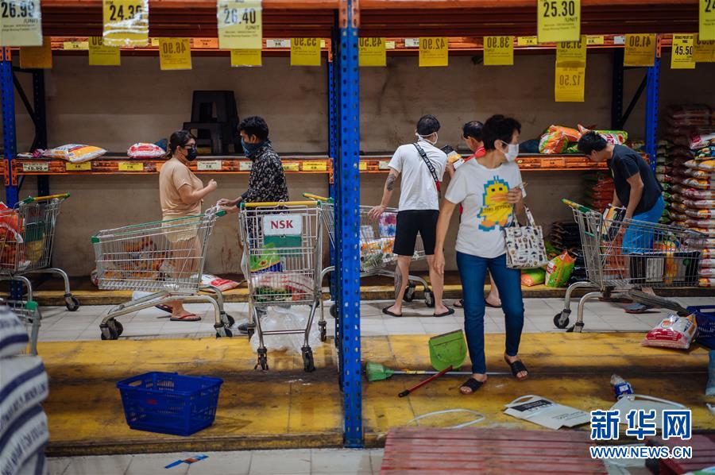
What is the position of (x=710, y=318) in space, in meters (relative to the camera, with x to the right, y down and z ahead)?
(2.82, 0.65, 6.09)

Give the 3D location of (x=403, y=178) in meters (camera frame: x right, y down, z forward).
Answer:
(0.43, -0.55, 7.15)

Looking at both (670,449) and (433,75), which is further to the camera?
(433,75)

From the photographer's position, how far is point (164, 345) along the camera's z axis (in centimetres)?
604

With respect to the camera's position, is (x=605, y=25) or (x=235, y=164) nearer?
(x=605, y=25)

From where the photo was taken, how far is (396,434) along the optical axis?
12.5 ft

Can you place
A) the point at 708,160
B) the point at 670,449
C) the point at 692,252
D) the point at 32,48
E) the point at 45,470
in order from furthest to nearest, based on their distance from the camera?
1. the point at 708,160
2. the point at 692,252
3. the point at 32,48
4. the point at 670,449
5. the point at 45,470

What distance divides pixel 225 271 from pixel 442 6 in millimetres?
5476

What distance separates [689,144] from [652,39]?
3.38 meters

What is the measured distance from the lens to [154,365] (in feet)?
18.1

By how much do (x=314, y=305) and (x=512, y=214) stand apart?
1.57 m

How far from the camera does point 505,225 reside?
494 cm

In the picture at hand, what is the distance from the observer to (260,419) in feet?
15.1

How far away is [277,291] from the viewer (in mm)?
5492

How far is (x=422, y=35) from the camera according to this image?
5.02 meters

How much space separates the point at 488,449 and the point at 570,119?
243 inches

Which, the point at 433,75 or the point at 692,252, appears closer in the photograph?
the point at 692,252

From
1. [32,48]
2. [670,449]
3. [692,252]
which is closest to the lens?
[670,449]

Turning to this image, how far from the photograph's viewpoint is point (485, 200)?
489 cm

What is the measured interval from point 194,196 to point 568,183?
4.57 metres

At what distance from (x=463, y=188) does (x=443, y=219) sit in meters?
0.24

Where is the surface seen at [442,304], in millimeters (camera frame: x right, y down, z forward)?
(816, 647, 7359)

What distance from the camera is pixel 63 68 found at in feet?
28.3
